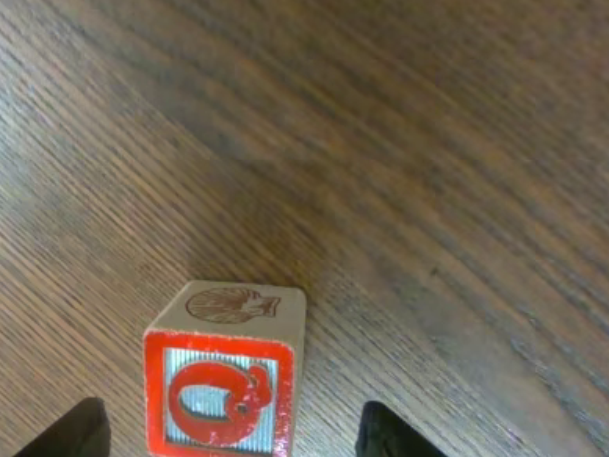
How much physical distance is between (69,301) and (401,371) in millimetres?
88

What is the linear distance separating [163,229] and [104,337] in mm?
36

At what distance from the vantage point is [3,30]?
4.51 inches

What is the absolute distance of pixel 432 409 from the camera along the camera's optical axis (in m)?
0.129

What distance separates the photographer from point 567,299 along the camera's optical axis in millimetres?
120

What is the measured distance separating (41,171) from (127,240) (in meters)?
0.028

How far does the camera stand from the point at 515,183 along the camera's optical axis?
116 millimetres

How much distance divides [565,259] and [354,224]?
0.045 m

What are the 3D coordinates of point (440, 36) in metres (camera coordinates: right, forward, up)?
(0.027, 0.110, 0.039)

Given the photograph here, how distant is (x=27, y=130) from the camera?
0.120 metres

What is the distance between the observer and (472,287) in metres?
0.121

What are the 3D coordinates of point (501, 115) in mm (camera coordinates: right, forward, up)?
(40, 113, 24)

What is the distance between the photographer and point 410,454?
7.3 cm

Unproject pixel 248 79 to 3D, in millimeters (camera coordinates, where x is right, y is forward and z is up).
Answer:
(-13, 114, 34)

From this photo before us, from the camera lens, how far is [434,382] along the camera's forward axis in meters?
0.127

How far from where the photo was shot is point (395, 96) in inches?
4.46

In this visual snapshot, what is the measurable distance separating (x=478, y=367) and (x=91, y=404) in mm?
88
